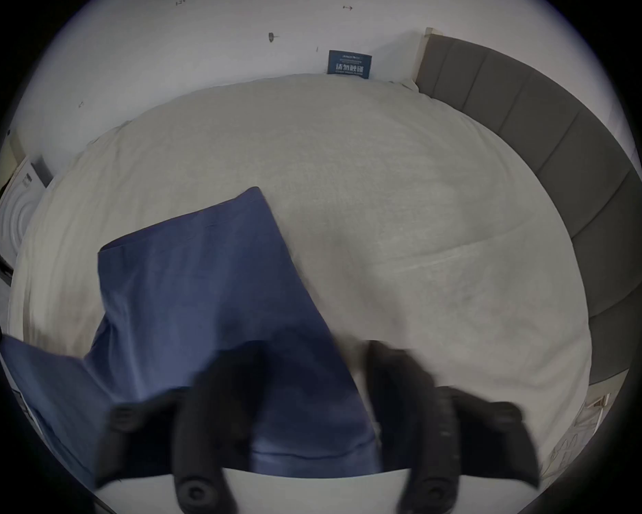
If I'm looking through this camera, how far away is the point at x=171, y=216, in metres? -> 0.150
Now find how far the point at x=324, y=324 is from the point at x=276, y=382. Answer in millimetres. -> 48
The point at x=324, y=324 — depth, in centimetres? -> 11.7
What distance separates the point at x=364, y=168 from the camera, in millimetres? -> 191
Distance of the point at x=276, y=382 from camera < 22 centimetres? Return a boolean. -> True
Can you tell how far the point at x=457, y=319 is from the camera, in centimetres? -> 12.1
